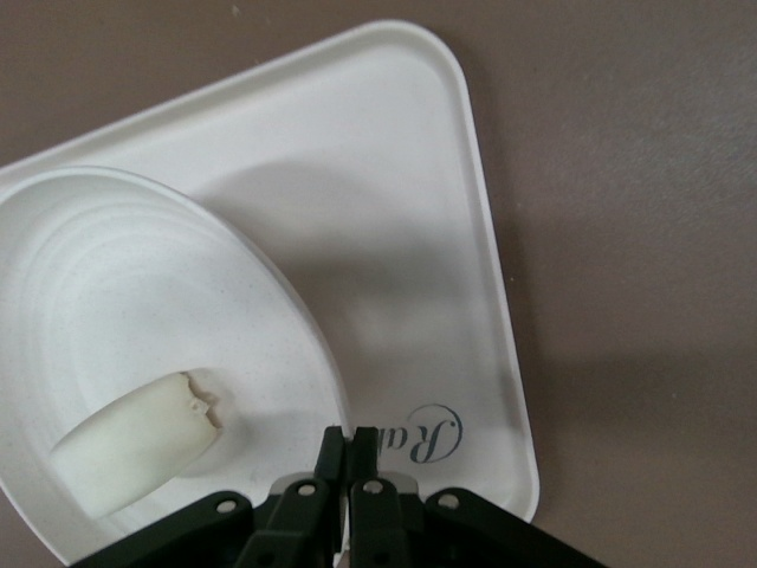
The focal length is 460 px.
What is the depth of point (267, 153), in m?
0.209
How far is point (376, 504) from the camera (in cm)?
11.0
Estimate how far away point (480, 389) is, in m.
0.195
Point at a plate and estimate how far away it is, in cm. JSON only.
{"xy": [118, 284], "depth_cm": 18.3}
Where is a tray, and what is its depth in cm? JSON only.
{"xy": [390, 179], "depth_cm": 19.3}
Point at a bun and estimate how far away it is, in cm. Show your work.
Pixel: (136, 445)
Edges: (108, 405), (163, 484)
Apparent span = sqrt((163 - 108)^2 + (484 - 405)^2) = 96 px
Real span: about 3.6 cm
Distance from the camera = focal length * real span / apparent span = 460 * 3.6 / 96 = 17.2 cm
